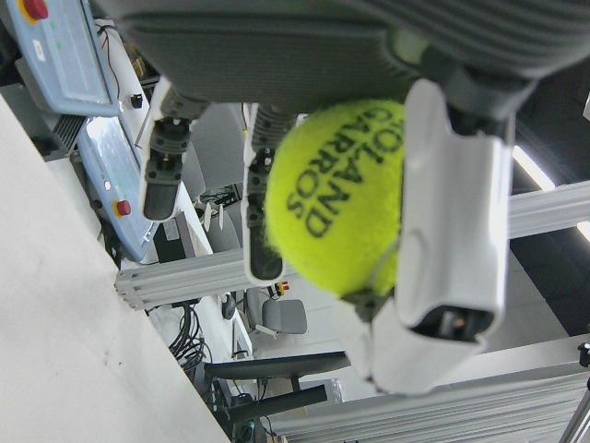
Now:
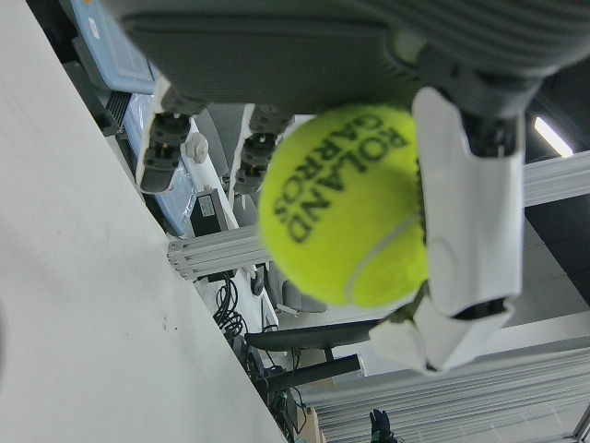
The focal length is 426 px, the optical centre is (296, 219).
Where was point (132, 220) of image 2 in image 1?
[73, 249]
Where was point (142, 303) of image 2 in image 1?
[78, 338]
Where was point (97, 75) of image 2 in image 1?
[43, 98]
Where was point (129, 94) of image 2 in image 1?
[82, 117]
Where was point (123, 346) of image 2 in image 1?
[50, 387]
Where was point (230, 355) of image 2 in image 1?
[187, 387]
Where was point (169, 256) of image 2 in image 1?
[116, 285]
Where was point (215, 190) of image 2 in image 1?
[181, 213]
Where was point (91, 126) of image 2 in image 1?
[29, 152]
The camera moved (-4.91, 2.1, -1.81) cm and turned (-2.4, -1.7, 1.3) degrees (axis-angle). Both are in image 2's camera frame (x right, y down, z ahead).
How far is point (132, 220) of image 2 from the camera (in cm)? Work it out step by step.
In image 1: (73, 249)
Lens distortion: small
With the camera's turn undone = (73, 249) rotated by (2.4, 1.7, -1.3) degrees = (90, 236)
Parallax in x = 90 - 132 = -42 px
Pixels from centre = 90 - 296 = -206 px
Depth = (focal length * move right - pixels from centre * move ahead) / parallax = (426 * (-4.91) - (-206) * (-1.81)) / (-42) = (-2091.66 - 372.86) / (-42) = -2464.52 / (-42) = 58.7 cm
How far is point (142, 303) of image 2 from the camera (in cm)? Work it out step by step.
In image 1: (78, 338)
Lens distortion: small
With the camera's turn undone = (78, 338) rotated by (2.4, 1.7, -1.3) degrees = (98, 322)
Parallax in x = 98 - 142 = -44 px
Pixels from centre = 98 - 296 = -198 px
Depth = (focal length * move right - pixels from centre * move ahead) / parallax = (426 * (-4.91) - (-198) * (-1.81)) / (-44) = (-2091.66 - 358.38) / (-44) = -2450.04 / (-44) = 55.7 cm
